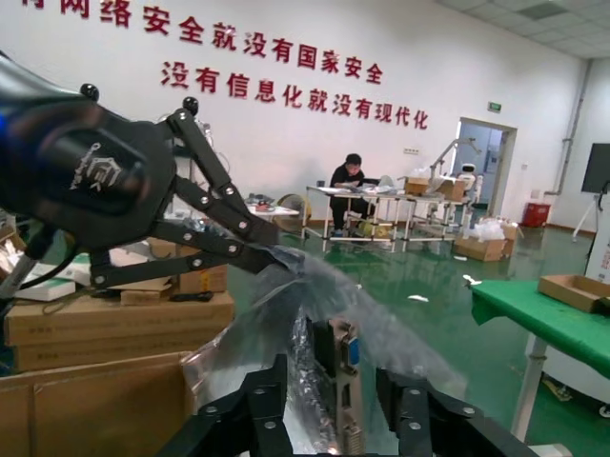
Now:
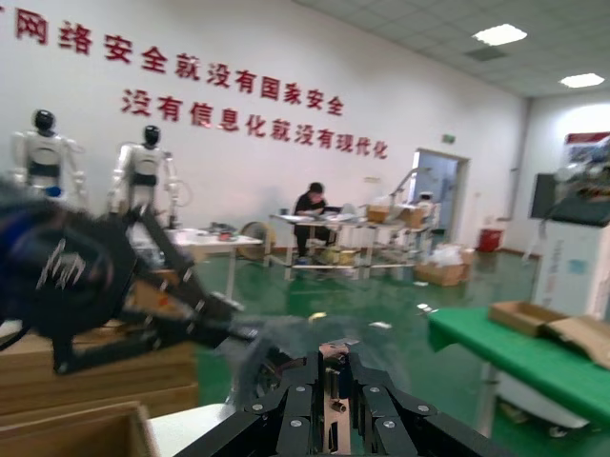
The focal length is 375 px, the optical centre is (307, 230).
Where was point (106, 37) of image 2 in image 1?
[144, 9]
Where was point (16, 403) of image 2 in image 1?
[76, 357]
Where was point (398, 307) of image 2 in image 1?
[436, 281]
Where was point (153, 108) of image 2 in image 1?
[191, 79]
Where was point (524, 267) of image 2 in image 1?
[574, 243]
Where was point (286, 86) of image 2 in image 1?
[323, 54]
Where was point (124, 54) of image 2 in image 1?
[162, 26]
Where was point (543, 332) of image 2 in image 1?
[600, 307]
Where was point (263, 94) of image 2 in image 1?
[300, 63]
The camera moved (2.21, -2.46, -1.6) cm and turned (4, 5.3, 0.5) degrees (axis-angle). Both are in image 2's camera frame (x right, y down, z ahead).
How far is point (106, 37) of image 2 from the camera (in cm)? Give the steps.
Same point in image 1: (144, 9)
Lens distortion: small
Corrected for the turn = (144, 9) rotated by (-4, -5.3, -0.5) degrees = (106, 36)
Parallax in y = 36 - 37 = -1 px, too small to triangulate
Depth by eye ≈ 454.2 cm
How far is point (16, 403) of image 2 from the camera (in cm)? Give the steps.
Same point in image 1: (76, 357)
Lens distortion: small
Corrected for the turn = (76, 357) rotated by (-4, -5.3, -0.5) degrees = (19, 399)
Parallax in y = 399 - 403 = -4 px, too small to triangulate
Depth by eye ≈ 140.6 cm
